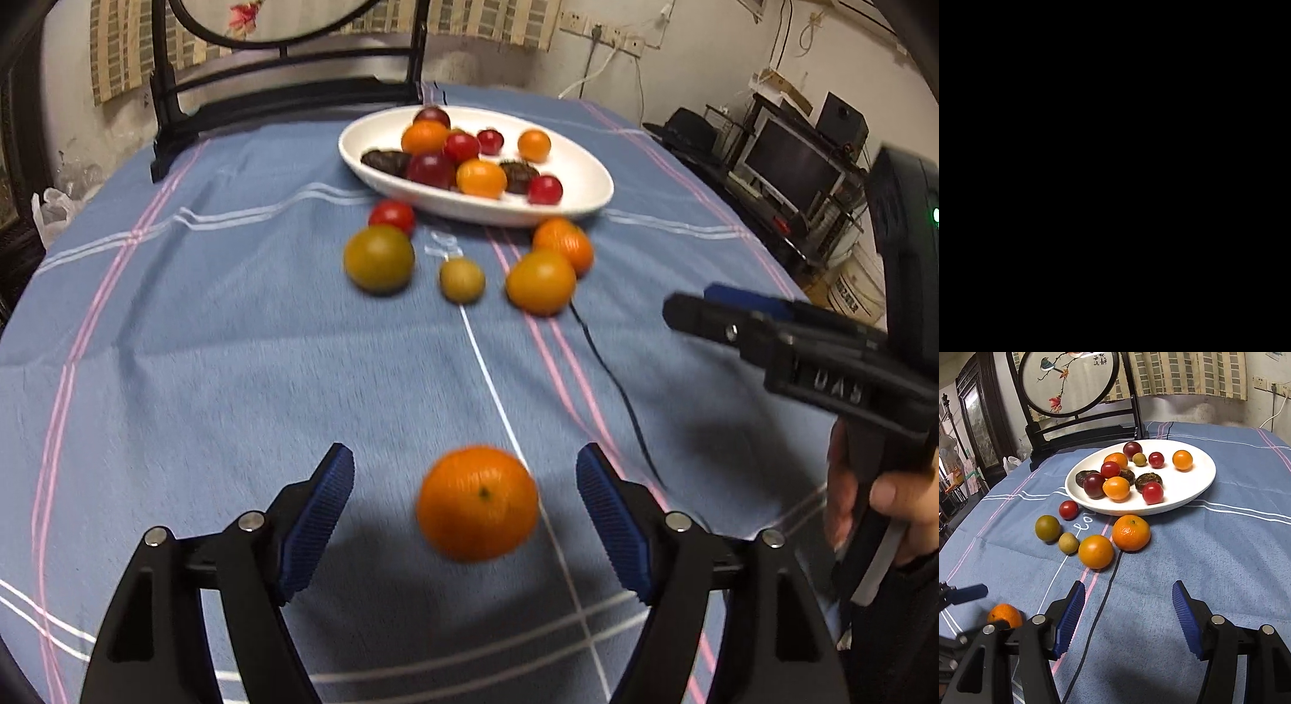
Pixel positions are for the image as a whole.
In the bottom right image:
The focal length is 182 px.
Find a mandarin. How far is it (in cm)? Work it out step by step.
Pixel: (1131, 532)
Edges: (1112, 533), (1151, 533)
Size in the image = 1151 − 1112 = 39 px
Physical size ≈ 4.3 cm
Depth = focal length × physical size / size in the image = 182 × 4.3 / 39 = 20.1 cm
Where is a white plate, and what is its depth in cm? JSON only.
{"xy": [1202, 466], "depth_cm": 28.7}
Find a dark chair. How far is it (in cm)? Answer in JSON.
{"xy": [1081, 431], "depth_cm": 44.9}
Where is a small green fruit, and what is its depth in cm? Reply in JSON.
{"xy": [1068, 542], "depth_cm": 21.4}
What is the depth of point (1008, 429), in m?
1.18
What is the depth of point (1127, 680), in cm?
11.6
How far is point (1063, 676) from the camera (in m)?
0.12
